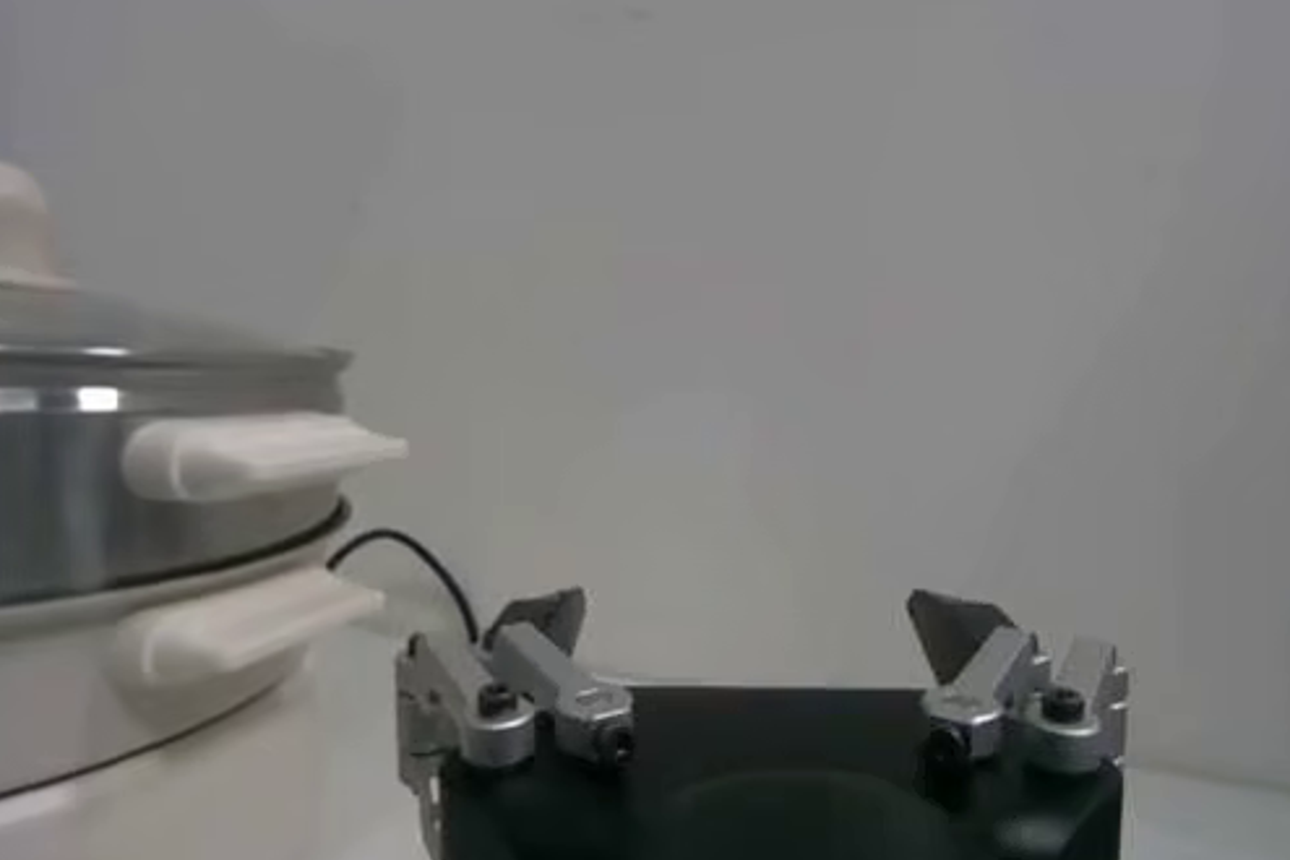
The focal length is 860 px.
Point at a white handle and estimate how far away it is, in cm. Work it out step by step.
Position in the image: (194, 459)
Endpoints: (123, 464), (404, 449)
Size in pixels = √((404 − 123)² + (464 − 449)²) = 281 px
Physical size ≈ 8.9 cm
Distance from the camera = focal length × physical size ÷ size in pixels = 860 × 8.9 ÷ 281 = 27.2 cm
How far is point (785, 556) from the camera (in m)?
0.567
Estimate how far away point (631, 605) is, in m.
0.601
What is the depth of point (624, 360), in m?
0.593
